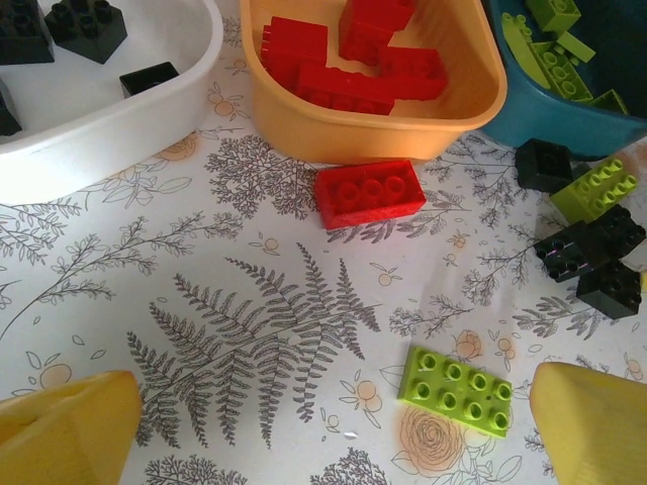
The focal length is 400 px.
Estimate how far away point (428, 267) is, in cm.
25.7
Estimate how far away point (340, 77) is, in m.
0.253
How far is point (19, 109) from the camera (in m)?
0.227
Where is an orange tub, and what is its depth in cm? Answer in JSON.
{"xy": [313, 133], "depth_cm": 22.3}
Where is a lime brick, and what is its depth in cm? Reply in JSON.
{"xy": [549, 17], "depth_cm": 36.9}
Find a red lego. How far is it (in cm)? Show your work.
Location: (360, 194)
Opposite edges: (318, 201), (418, 184)
Size in the image = √((418 - 318)² + (201 - 184)²) = 101 px
Actual size ≈ 6.6 cm
Distance from the camera = focal length × actual size / size in the image = 400 × 6.6 / 101 = 26.1 cm
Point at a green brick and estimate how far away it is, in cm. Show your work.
Location: (439, 384)
Opposite edges: (404, 371), (509, 411)
Size in the image = √((509 - 404)² + (411 - 371)²) = 112 px
Actual size ≈ 6.5 cm
Distance from the camera = focal length × actual size / size in the image = 400 × 6.5 / 112 = 23.2 cm
